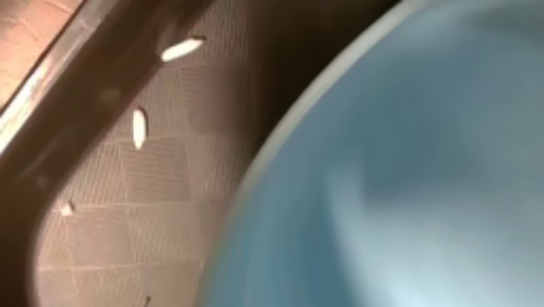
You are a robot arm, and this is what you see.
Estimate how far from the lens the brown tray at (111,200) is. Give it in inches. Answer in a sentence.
Relative to the camera, the brown tray at (111,200) sits at a depth of 5.0 inches.
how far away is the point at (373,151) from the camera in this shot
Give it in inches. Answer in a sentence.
The camera is separated from the point at (373,151) by 4.4 inches.
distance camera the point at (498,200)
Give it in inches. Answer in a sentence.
Measured from the camera, the point at (498,200) is 4.7 inches away.
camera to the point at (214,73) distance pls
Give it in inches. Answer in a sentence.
The point at (214,73) sits 4.7 inches from the camera.
